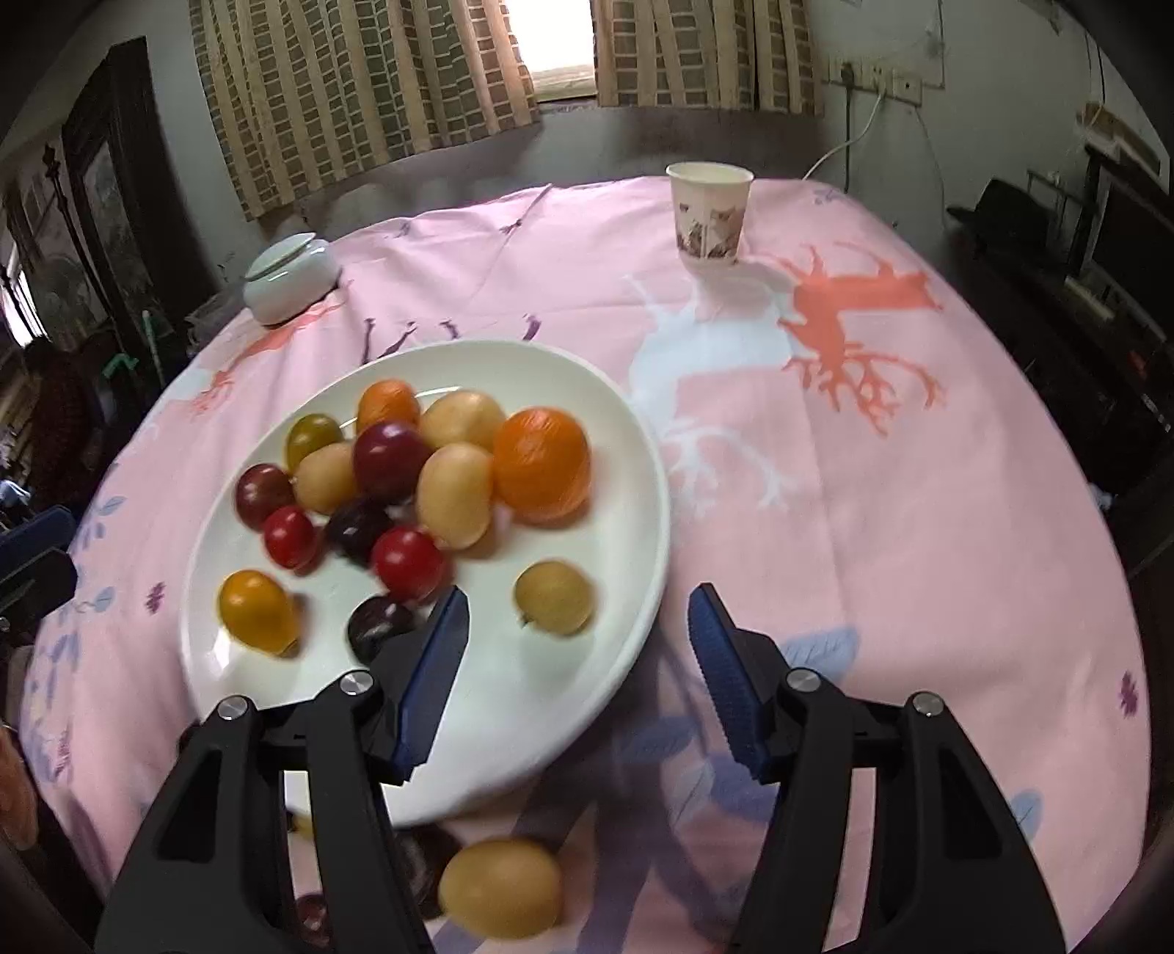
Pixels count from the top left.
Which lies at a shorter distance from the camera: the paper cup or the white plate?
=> The white plate
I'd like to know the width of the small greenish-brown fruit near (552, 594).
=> Roughly 3.0 cm
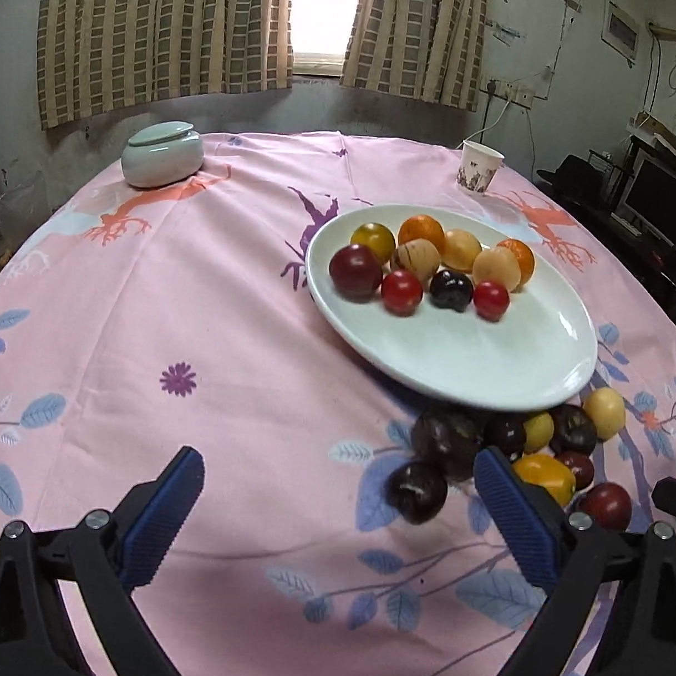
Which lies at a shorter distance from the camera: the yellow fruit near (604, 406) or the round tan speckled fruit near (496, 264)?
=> The yellow fruit
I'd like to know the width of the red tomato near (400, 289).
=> Roughly 3.0 cm
